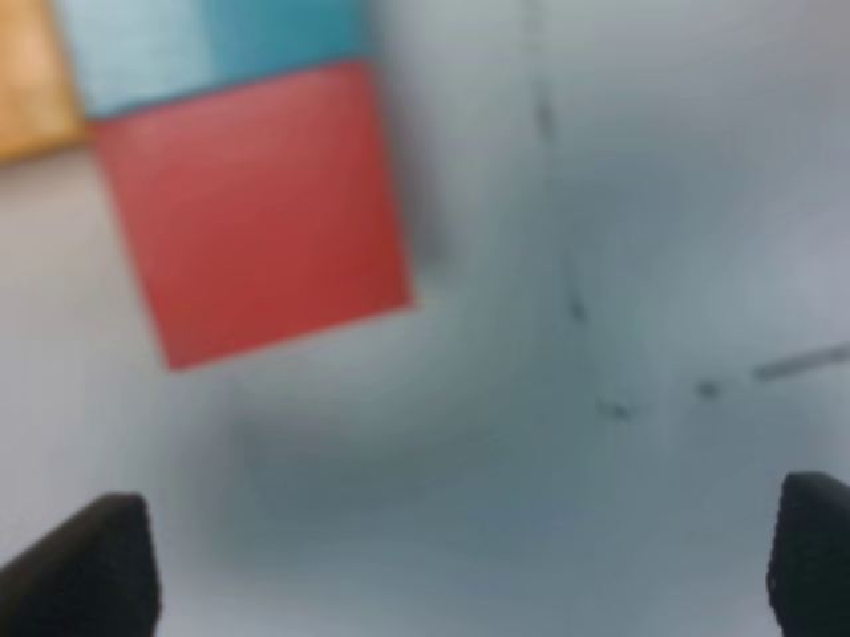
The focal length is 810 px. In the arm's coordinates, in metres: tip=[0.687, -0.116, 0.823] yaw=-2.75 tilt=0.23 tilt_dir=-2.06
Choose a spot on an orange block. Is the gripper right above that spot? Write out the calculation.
Orange block: pixel (40, 113)
Going straight down, the gripper lands at: (394, 417)
Offset right in the image ≈ -0.056 m
Offset up in the image ≈ 0.058 m
Image right, in the arm's axes = (cos(yaw), sin(yaw)) = (cos(-2.75), sin(-2.75)) = (-0.924, -0.382)
Image up, in the arm's axes = (-sin(yaw), cos(yaw)) = (0.382, -0.924)
Move = offset right * image right + offset up * image up = -0.056 * (-0.924, -0.382) + 0.058 * (0.382, -0.924) = (0.074, -0.032) m
New position = tip + move = (0.687, -0.116) + (0.074, -0.032) = (0.761, -0.148) m
Distance to move = sqrt(0.074^2 + (-0.032)^2) = 0.081 m
Lined up (within 0.02 m)? 0.081 >= 0.02, so no
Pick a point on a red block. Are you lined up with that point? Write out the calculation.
Red block: pixel (253, 189)
Going straight down, the gripper lands at: (394, 417)
Offset right in the image ≈ -0.026 m
Offset up in the image ≈ 0.047 m
Image right, in the arm's axes = (cos(yaw), sin(yaw)) = (cos(-2.75), sin(-2.75)) = (-0.924, -0.382)
Image up, in the arm's axes = (-sin(yaw), cos(yaw)) = (0.382, -0.924)
Move = offset right * image right + offset up * image up = -0.026 * (-0.924, -0.382) + 0.047 * (0.382, -0.924) = (0.042, -0.033) m
New position = tip + move = (0.687, -0.116) + (0.042, -0.033) = (0.729, -0.149) m
Distance to move = sqrt(0.042^2 + (-0.033)^2) = 0.053 m
Lined up (within 0.02 m)? 0.053 >= 0.02, so no
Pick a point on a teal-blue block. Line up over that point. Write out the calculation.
Teal-blue block: pixel (142, 53)
Going straight down, the gripper lands at: (394, 417)
Offset right in the image ≈ -0.041 m
Offset up in the image ≈ 0.067 m
Image right, in the arm's axes = (cos(yaw), sin(yaw)) = (cos(-2.75), sin(-2.75)) = (-0.924, -0.382)
Image up, in the arm's axes = (-sin(yaw), cos(yaw)) = (0.382, -0.924)
Move = offset right * image right + offset up * image up = -0.041 * (-0.924, -0.382) + 0.067 * (0.382, -0.924) = (0.063, -0.046) m
New position = tip + move = (0.687, -0.116) + (0.063, -0.046) = (0.750, -0.162) m
Distance to move = sqrt(0.063^2 + (-0.046)^2) = 0.078 m
Lined up to begin with (within 0.02 m)? 0.078 >= 0.02, so no
